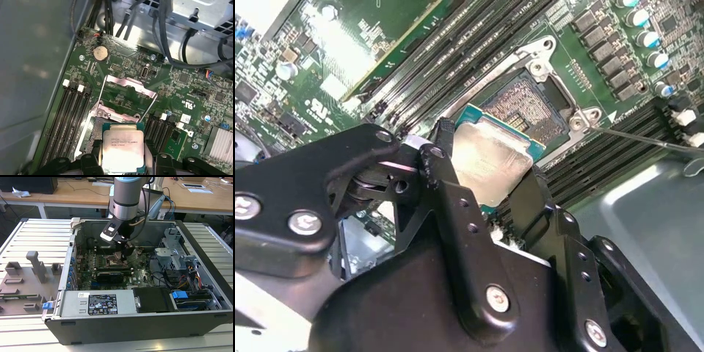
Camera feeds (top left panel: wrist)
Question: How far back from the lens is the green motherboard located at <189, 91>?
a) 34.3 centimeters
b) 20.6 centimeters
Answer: b

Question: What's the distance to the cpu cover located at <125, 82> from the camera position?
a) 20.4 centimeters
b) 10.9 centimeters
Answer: a

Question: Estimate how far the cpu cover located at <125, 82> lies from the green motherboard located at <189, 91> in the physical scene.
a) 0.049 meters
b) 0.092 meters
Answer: b

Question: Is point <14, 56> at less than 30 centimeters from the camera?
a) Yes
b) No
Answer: a

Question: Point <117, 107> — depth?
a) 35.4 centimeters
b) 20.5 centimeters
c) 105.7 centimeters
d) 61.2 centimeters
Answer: b

